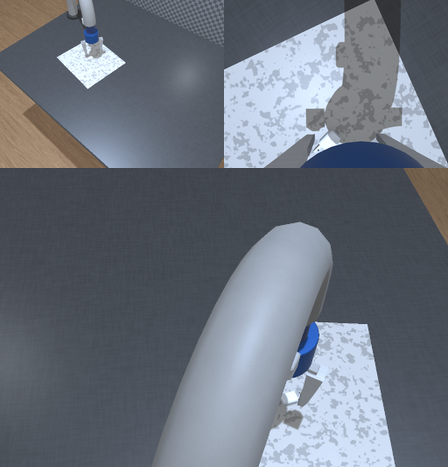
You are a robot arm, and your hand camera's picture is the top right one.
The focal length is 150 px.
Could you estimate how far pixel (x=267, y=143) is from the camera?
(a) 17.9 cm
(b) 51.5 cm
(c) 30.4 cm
a
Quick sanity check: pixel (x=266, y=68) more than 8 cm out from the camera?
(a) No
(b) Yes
b
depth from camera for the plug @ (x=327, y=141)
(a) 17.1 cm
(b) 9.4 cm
a
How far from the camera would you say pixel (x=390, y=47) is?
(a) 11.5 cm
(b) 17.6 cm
b
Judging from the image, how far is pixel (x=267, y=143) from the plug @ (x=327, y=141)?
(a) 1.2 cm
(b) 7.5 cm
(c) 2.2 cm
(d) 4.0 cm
b
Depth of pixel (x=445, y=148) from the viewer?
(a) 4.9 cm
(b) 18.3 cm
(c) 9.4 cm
b
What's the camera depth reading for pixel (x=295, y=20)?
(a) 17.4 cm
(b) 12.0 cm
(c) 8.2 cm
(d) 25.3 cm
a
